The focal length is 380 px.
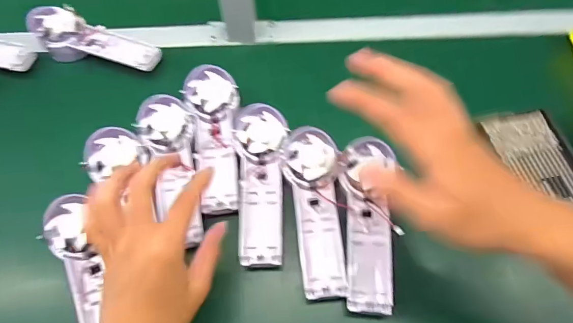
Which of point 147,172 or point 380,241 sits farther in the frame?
point 380,241

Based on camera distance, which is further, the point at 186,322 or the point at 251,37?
the point at 251,37

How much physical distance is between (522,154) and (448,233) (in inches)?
9.99

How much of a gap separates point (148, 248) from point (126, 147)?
17.0cm

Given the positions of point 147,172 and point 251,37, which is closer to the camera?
point 147,172

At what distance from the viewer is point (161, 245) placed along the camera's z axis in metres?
0.295

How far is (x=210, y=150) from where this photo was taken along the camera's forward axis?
0.447 metres

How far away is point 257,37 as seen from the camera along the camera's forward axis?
1.788ft

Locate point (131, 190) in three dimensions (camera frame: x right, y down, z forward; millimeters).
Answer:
(-122, 23, 298)

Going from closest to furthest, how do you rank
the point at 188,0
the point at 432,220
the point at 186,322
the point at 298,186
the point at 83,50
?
the point at 432,220
the point at 186,322
the point at 298,186
the point at 83,50
the point at 188,0

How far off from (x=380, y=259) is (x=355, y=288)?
0.039 meters

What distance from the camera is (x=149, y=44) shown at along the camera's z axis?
51.3 cm

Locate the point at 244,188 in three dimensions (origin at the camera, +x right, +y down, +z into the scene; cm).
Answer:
(-4.8, 3.0, 42.5)

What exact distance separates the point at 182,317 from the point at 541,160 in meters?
0.423

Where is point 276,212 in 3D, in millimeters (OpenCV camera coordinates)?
(-11, 55, 410)

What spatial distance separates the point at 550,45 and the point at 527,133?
0.165m

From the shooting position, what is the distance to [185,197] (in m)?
0.317

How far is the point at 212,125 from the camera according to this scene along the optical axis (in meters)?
0.465

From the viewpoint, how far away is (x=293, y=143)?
1.400ft

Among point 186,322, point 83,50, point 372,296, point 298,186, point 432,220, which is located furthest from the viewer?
point 83,50

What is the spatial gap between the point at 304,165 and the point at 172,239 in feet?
0.547

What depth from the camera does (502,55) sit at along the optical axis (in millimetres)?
583

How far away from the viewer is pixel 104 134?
42.8 cm
